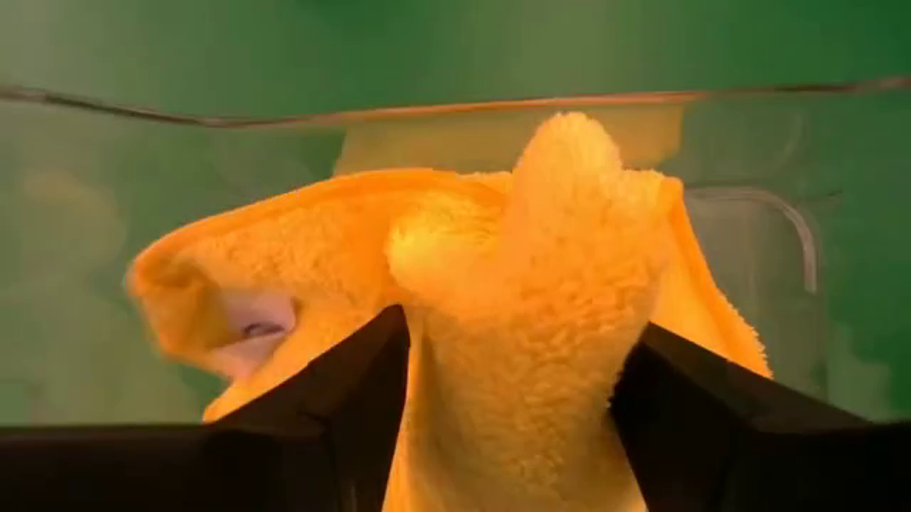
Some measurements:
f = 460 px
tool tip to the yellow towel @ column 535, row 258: 3.2 cm
